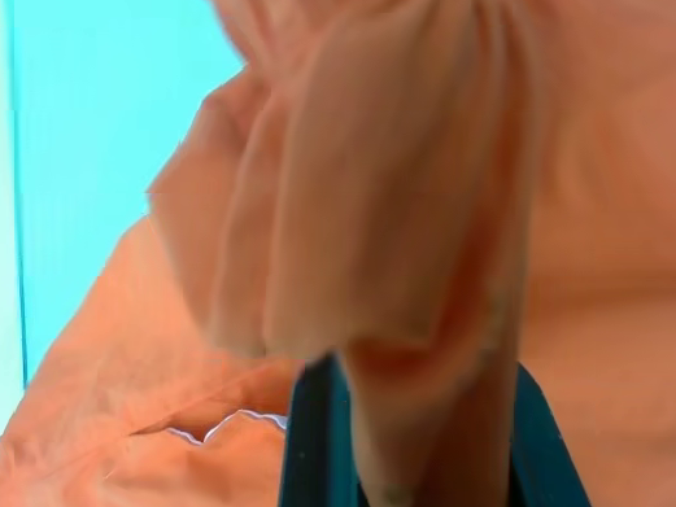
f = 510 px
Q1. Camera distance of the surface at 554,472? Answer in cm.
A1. 6.4 cm

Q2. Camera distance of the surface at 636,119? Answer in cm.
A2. 16.7 cm

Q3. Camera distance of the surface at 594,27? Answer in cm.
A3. 16.9 cm

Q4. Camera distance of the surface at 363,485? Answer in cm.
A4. 6.8 cm

